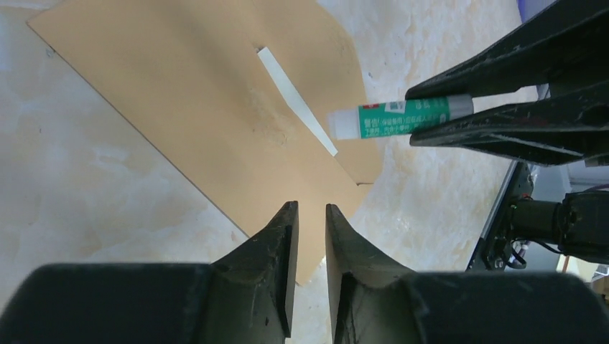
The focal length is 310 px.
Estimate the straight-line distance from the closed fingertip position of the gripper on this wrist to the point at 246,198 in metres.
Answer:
0.071

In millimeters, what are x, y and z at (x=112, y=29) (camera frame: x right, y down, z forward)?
(-100, -72, 155)

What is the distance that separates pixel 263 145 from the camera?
0.698ft

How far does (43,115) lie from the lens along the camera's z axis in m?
0.140

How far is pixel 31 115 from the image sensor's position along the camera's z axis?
0.452 ft

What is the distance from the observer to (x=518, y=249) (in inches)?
20.25

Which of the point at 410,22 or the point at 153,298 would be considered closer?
the point at 153,298

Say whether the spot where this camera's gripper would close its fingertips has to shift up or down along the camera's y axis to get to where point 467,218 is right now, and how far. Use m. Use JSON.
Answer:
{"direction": "down", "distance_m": 0.044}

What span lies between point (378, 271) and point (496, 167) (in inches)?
18.76

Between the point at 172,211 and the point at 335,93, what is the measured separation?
0.485 feet

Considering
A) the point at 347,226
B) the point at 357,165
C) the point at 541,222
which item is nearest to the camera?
the point at 347,226

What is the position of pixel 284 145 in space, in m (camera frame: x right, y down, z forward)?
(-0.018, -0.019, 0.223)

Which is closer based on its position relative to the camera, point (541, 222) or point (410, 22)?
point (410, 22)

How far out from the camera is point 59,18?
0.142m

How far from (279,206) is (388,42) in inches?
7.49

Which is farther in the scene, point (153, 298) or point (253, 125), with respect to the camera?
point (253, 125)

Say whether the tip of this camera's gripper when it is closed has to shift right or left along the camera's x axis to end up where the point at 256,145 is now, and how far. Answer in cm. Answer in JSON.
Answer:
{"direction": "left", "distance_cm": 3.6}

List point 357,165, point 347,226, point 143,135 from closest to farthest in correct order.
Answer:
1. point 347,226
2. point 143,135
3. point 357,165

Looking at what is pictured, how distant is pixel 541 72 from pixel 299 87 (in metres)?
0.144

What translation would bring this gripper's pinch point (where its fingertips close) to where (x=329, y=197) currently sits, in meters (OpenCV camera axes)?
(0.017, 0.001, 0.103)

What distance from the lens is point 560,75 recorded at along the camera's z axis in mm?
159

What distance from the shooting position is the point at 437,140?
165 millimetres

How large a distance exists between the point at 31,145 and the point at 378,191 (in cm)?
24.6

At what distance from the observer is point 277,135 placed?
8.62 inches

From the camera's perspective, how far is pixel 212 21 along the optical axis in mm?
186

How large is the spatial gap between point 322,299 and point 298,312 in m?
0.025

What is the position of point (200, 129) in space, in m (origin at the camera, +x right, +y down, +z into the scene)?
(-0.065, -0.026, 0.185)
